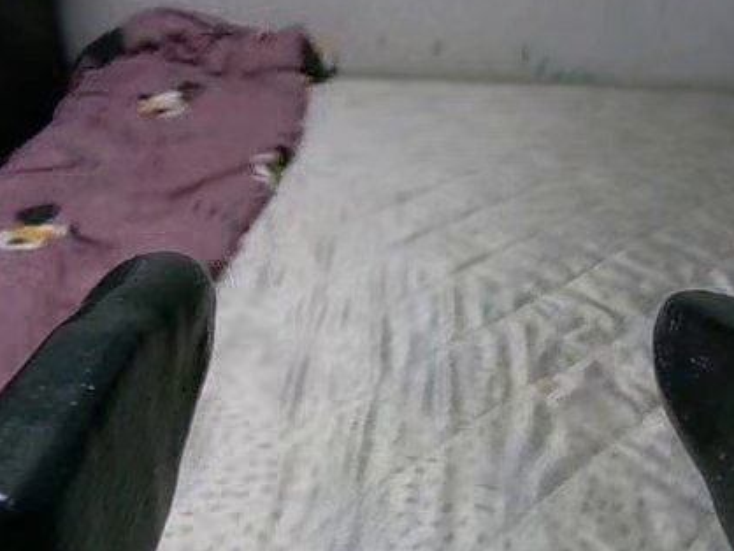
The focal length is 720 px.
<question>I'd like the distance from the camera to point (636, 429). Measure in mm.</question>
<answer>~630 mm</answer>
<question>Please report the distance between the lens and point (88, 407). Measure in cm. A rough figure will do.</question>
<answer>~7 cm</answer>
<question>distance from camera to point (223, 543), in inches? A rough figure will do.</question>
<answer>~21 in</answer>
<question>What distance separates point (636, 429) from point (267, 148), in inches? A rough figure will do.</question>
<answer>~28 in</answer>
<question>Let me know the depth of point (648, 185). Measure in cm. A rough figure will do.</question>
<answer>~108 cm</answer>
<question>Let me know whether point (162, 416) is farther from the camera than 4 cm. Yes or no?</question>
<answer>yes</answer>
